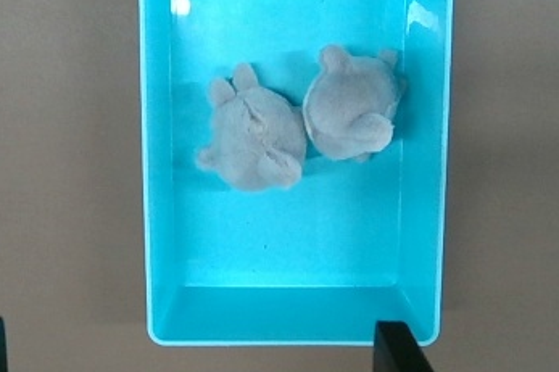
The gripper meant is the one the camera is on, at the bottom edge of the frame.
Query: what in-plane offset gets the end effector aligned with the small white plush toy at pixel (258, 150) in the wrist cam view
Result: 3.4 cm to the right, then 0.6 cm up
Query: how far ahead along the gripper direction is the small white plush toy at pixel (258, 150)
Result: About 36.3 cm
